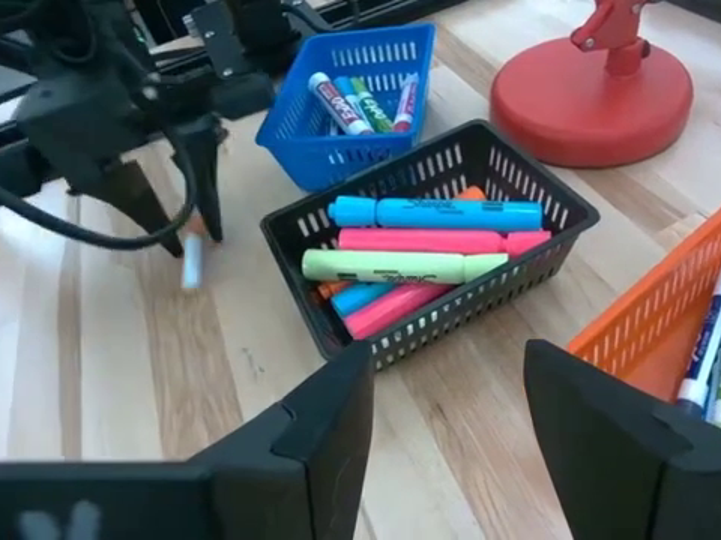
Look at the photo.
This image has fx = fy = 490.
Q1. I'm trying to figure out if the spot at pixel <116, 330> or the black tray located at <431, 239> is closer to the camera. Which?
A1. Weighing the spot at pixel <116, 330> against the black tray located at <431, 239> for camera distance, the nearer is the black tray located at <431, 239>.

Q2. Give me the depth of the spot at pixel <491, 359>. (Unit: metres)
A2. Relative to the camera, the spot at pixel <491, 359> sits at a depth of 0.258 m.

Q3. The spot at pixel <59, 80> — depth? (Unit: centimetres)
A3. The spot at pixel <59, 80> lies at roughly 27.9 cm from the camera.

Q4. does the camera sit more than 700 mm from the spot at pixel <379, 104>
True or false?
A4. False.

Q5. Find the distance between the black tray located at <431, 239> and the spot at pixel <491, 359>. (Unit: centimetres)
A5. Straight-line distance, the black tray located at <431, 239> to the spot at pixel <491, 359>: 7.5 cm.

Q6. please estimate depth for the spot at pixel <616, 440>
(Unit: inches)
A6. The camera sees the spot at pixel <616, 440> at a depth of 2.6 in.

